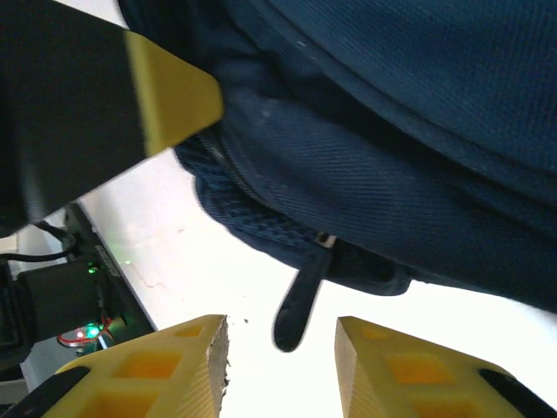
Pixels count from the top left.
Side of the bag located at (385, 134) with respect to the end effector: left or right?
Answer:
right
